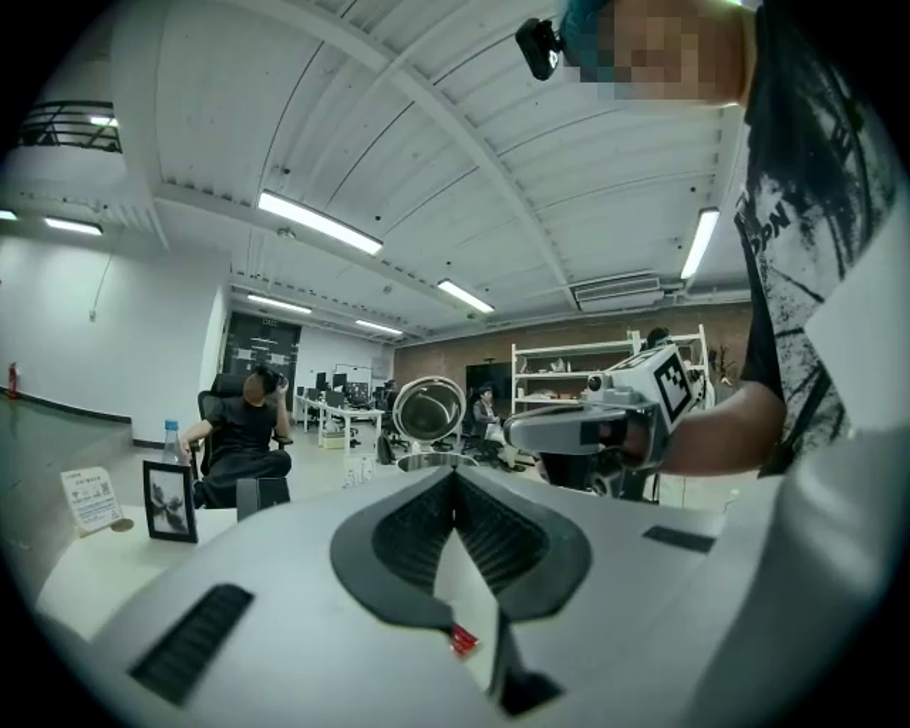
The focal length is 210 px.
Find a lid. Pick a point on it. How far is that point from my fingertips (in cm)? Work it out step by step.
Where the fingertips would meet: pixel (467, 460), depth ≈ 11.0 cm
Lid: pixel (428, 410), depth ≈ 38.4 cm
Forward = object depth - fingertip depth = 38.4 - 11.0 = 27.4 cm
Right of the fingertips ≈ -5.2 cm
Down from the fingertips ≈ 3.5 cm
Total distance = sqrt(forward^2 + right^2 + down^2) = sqrt(27.4^2 + (-5.2)^2 + 3.5^2) = 28.1 cm
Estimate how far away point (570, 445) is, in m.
0.158
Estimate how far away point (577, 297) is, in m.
3.058
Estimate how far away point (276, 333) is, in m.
4.158
